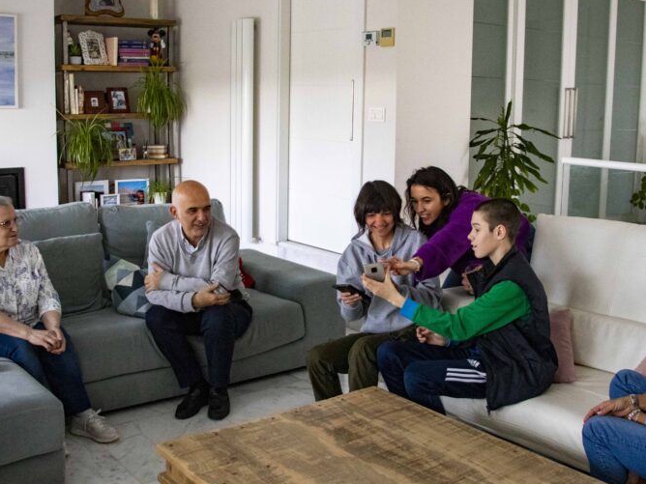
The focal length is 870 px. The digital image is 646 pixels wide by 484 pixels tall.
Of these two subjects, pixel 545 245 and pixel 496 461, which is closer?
pixel 496 461

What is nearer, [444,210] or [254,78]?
[444,210]

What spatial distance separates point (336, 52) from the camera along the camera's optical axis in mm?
5941

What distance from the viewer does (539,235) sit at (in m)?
3.67

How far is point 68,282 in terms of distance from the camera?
160 inches

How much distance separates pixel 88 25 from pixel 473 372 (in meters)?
5.77

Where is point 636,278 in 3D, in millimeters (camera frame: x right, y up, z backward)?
(1194, -140, -3287)

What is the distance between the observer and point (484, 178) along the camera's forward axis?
5760 millimetres

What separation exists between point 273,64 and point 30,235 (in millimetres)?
2948

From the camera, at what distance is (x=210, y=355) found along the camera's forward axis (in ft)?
12.7

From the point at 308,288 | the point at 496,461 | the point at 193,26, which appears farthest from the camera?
the point at 193,26

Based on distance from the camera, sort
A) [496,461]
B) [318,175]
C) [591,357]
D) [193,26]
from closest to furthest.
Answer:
[496,461], [591,357], [318,175], [193,26]

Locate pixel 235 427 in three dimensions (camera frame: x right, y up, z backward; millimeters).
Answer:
(-268, -569, -2682)

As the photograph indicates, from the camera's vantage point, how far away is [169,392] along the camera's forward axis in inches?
158

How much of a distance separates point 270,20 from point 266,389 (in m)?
3.34

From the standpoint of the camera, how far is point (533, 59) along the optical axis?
6.33m

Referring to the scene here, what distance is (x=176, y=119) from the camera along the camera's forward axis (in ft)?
25.7

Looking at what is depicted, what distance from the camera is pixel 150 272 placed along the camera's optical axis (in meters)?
3.94

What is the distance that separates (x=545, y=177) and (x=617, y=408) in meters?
4.23

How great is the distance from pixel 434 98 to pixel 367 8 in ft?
2.33

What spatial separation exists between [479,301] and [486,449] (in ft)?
2.13

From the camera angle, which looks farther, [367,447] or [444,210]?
[444,210]

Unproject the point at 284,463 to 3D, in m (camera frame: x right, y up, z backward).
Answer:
(-0.11, -0.61, -2.41)
